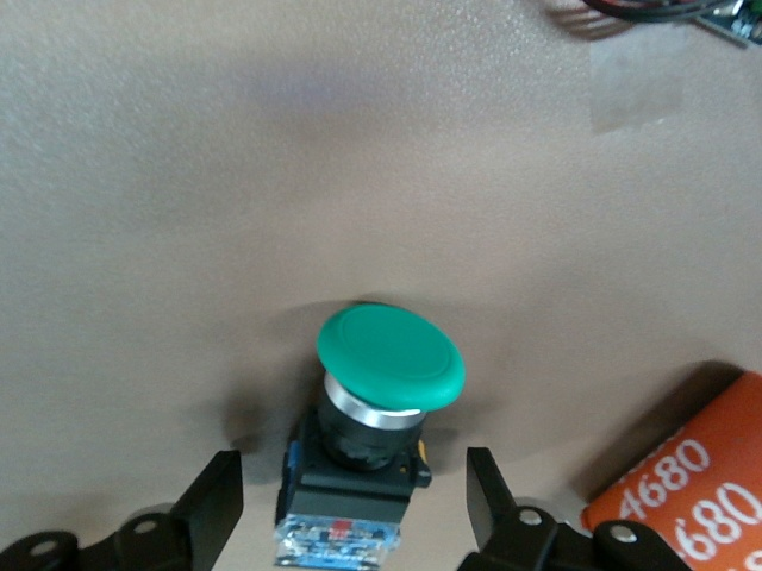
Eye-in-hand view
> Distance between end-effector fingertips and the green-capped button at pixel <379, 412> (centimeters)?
The fingertips are 6.2 cm from the green-capped button at pixel <379, 412>.
